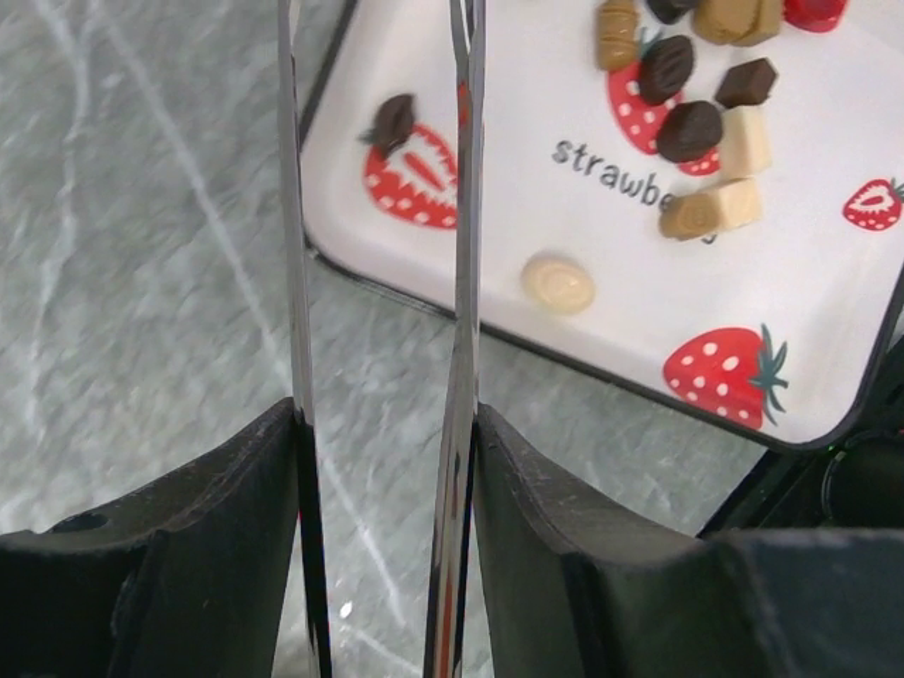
the cream round distance (gripper tips) (mm): 183
